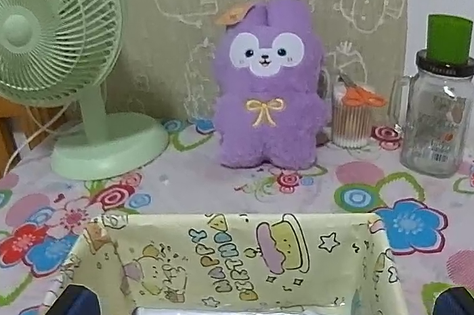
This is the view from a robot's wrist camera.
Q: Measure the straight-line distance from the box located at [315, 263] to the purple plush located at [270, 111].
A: Around 24.7 cm
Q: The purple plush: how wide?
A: Around 12.2 cm
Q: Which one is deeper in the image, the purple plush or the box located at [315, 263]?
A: The purple plush
